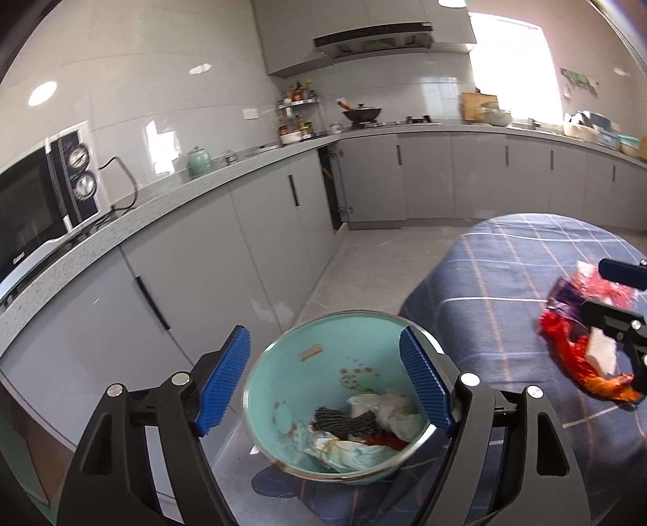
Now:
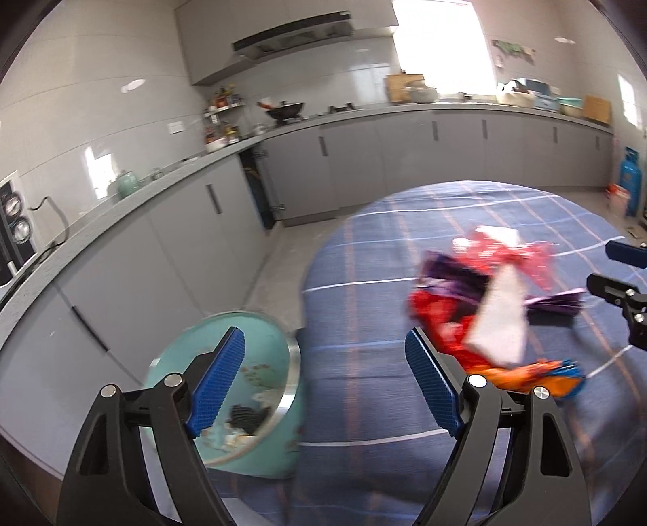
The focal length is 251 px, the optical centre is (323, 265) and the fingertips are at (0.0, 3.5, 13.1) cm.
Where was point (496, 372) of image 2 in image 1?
[602, 380]
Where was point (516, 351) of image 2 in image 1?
[612, 366]
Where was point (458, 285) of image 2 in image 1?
[573, 309]
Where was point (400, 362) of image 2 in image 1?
[539, 370]
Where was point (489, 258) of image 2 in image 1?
[592, 290]
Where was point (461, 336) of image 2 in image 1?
[581, 351]
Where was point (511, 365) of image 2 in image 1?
[609, 376]
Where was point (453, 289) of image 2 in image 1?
[570, 312]
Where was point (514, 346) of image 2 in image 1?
[611, 362]
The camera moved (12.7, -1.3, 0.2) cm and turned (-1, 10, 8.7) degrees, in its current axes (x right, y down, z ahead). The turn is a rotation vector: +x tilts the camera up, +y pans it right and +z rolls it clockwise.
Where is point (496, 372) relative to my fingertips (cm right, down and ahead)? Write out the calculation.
In image 1: (602, 380)
Lens distortion: too large to triangulate
Estimated depth ≈ 14.1 cm
Right of the camera ≈ 12.9 cm
Down from the camera ≈ 7.9 cm
From the fingertips = (right, down, depth) − fingertips = (12.9, 7.9, 14.1) − (0.0, 3.5, 13.1) = (12.9, 4.4, 1.0) cm
Would closing now pinch that exact spot? no
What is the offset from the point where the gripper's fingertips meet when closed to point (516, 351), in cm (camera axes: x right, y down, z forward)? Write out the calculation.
In image 1: (612, 366)
Lens distortion: too large to triangulate
Estimated depth ≈ 14.7 cm
Right of the camera ≈ 15.5 cm
Down from the camera ≈ 6.9 cm
From the fingertips = (right, down, depth) − fingertips = (15.5, 6.9, 14.7) − (0.0, 3.5, 13.1) = (15.5, 3.4, 1.6) cm
Would closing now pinch that exact spot? no
